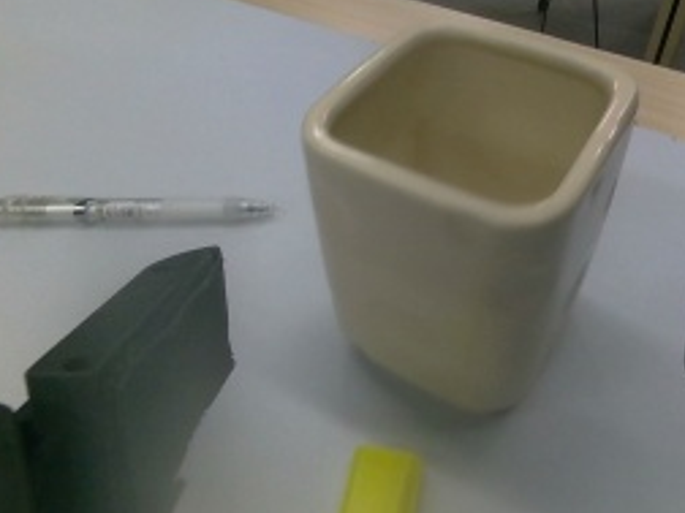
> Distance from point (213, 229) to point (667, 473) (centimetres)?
21.7 cm
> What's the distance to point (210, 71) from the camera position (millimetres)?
383 mm
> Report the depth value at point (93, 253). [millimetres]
289 mm
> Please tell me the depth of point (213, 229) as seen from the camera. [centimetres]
29.2 cm
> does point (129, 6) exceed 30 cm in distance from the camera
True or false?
true
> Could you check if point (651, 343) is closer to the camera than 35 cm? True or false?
true
